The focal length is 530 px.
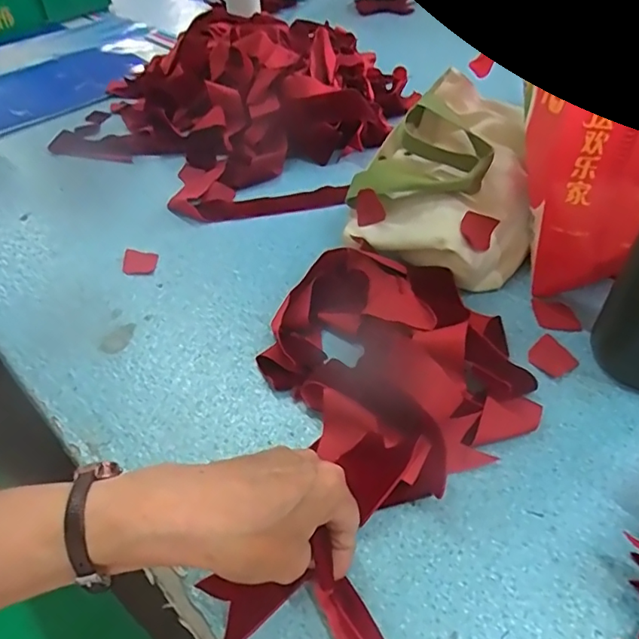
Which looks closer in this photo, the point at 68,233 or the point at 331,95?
the point at 68,233

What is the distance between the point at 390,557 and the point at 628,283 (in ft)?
0.844

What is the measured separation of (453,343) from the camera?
395 mm

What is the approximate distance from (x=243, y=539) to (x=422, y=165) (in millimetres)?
405

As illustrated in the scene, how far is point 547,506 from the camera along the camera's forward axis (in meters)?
0.342

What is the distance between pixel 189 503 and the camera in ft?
0.782

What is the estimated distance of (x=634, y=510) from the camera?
1.107ft

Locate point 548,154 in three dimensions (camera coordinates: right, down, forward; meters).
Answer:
(0.188, -0.135, 0.432)

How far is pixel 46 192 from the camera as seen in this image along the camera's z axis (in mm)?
635

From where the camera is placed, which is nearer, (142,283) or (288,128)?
(142,283)

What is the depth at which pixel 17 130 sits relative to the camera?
2.466 ft

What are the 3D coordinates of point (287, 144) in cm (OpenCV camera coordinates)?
(-4.0, -21.8, 65.7)

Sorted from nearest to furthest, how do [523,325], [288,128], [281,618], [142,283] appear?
[281,618] → [523,325] → [142,283] → [288,128]

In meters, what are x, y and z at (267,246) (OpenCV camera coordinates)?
(-0.055, -0.077, 0.550)

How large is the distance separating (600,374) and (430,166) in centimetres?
24.8

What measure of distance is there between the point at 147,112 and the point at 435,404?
61.7 cm

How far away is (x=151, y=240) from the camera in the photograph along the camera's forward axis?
558 mm

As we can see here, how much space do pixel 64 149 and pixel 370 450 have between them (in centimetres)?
61.0

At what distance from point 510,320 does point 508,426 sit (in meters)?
0.112

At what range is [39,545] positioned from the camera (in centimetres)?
21.6

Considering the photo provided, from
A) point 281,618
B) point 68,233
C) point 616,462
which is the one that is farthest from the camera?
point 68,233

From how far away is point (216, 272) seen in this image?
20.48 inches

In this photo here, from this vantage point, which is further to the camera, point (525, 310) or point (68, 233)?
point (68, 233)
